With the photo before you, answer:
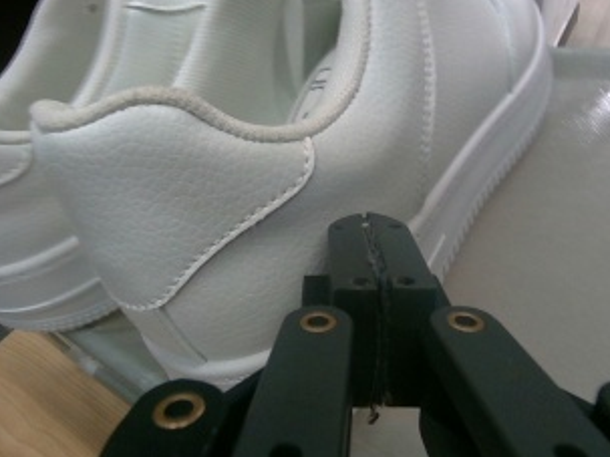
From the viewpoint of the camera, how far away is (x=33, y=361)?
43.7 centimetres

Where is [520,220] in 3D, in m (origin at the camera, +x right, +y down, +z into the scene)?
(0.087, -0.003, 0.172)

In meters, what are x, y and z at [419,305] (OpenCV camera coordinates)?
(0.020, 0.013, 0.076)

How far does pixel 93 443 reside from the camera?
1.173 feet

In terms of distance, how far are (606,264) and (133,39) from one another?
0.614 feet

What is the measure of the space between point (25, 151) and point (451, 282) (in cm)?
15.1

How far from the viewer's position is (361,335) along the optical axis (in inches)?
3.11

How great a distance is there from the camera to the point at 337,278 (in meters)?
0.081

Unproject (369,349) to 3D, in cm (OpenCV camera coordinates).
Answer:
(1.2, 2.2, 7.9)

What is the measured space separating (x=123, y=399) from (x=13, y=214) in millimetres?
278

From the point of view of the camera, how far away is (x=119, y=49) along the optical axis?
0.518ft

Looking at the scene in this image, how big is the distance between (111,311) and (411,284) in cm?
14.2

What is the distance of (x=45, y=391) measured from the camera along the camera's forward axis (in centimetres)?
40.7

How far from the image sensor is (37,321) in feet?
0.561

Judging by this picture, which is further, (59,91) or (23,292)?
(59,91)

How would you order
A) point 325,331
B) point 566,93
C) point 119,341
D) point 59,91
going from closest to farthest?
point 325,331
point 119,341
point 59,91
point 566,93

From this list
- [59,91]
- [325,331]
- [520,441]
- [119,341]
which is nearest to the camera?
[520,441]

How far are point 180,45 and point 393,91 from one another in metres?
0.104

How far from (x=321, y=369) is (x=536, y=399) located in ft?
0.091

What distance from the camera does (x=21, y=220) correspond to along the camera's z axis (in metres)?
0.151

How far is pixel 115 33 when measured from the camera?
0.517ft

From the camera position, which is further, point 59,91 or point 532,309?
point 59,91

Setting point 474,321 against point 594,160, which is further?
point 594,160
